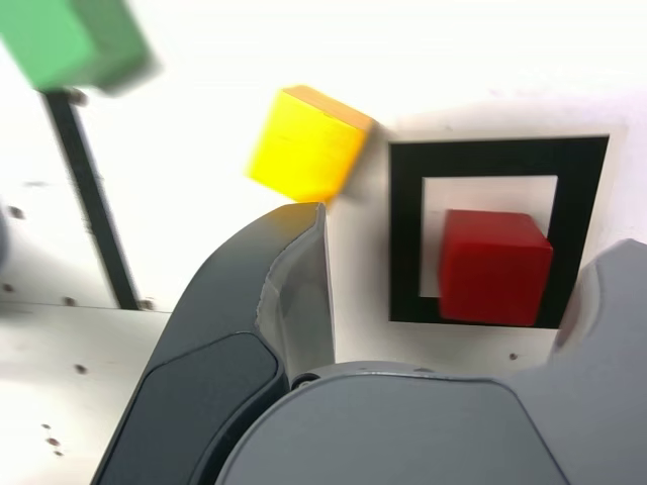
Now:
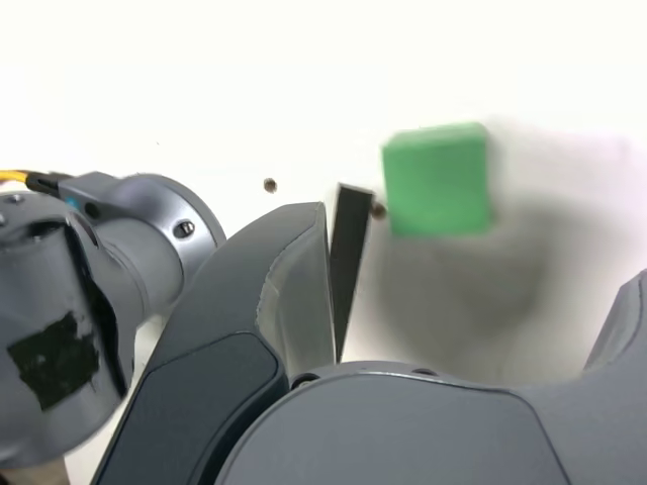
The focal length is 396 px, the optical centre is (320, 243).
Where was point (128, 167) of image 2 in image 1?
out of view
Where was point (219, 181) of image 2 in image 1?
out of view
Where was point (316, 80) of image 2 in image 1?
out of view
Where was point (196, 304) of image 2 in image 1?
on the gripper
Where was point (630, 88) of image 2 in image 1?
out of view
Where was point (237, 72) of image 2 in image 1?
out of view
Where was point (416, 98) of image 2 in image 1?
out of view
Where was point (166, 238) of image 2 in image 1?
out of view
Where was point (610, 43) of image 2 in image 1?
out of view
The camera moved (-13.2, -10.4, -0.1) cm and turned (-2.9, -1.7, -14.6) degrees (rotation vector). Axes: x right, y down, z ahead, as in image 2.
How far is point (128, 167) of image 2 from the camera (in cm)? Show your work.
Same point in image 1: out of view, so can't triangulate
Estimated depth ≈ 25.7 cm
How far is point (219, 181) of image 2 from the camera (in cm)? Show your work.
Same point in image 1: out of view, so can't triangulate
Estimated depth ≈ 23.9 cm
